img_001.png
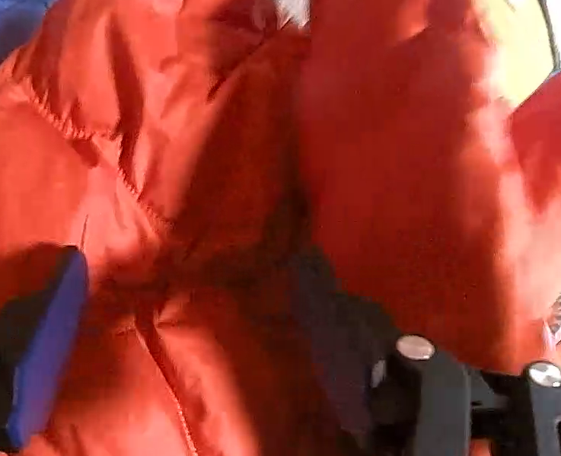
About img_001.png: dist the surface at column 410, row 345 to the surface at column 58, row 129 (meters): 0.112
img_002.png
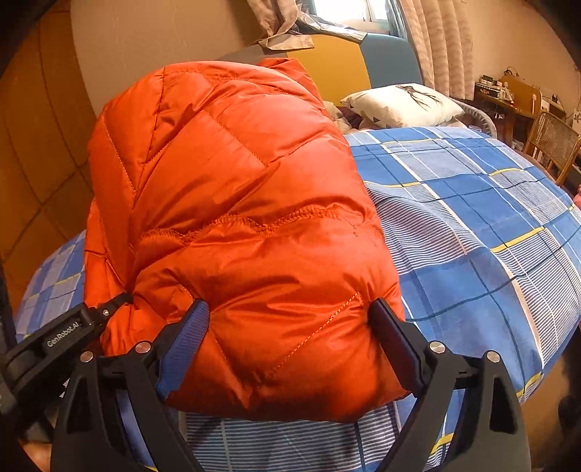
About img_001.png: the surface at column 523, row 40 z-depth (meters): 1.109
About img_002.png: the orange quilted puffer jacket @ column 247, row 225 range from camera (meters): 0.110
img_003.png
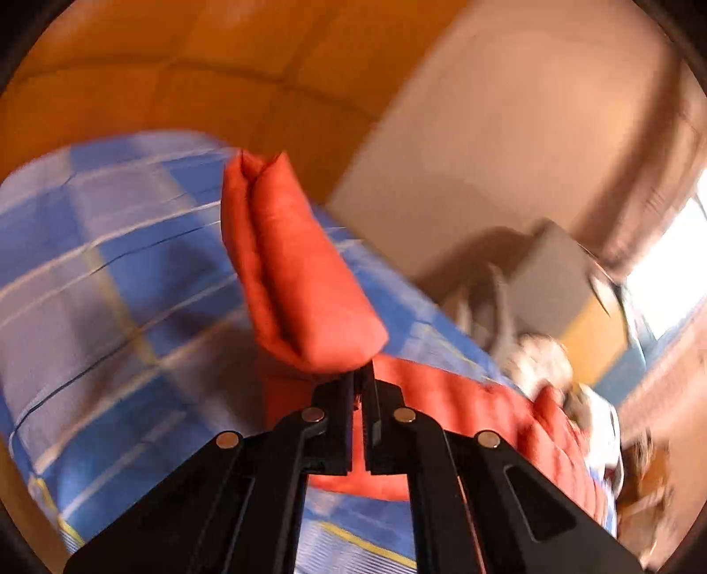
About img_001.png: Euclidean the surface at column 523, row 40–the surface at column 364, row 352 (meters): 1.327
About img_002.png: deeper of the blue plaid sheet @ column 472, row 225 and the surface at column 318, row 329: blue plaid sheet @ column 472, row 225
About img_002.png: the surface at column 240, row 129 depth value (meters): 0.114
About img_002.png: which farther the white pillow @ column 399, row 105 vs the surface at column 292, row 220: white pillow @ column 399, row 105
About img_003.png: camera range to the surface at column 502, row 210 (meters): 1.120
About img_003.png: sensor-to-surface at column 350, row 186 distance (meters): 1.372
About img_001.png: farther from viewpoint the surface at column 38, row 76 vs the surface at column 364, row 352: surface at column 38, row 76
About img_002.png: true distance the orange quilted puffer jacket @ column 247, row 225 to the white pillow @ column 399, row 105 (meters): 0.827
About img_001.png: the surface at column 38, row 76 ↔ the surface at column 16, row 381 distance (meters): 0.101
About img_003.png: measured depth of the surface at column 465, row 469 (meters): 0.063
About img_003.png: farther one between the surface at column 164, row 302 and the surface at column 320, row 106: surface at column 320, row 106
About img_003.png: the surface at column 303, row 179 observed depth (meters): 1.058
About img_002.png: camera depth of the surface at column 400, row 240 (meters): 0.226
